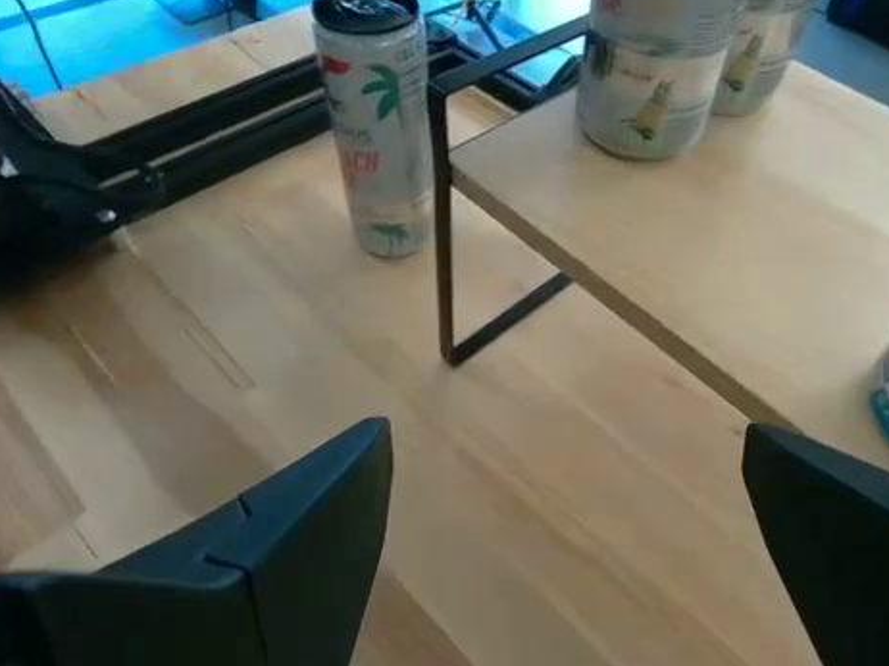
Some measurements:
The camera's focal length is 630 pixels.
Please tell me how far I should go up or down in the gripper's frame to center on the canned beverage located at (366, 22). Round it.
Up by 9 cm.
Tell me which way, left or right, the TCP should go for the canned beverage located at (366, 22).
Left.
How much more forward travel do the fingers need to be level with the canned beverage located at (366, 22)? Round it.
About 25 cm.
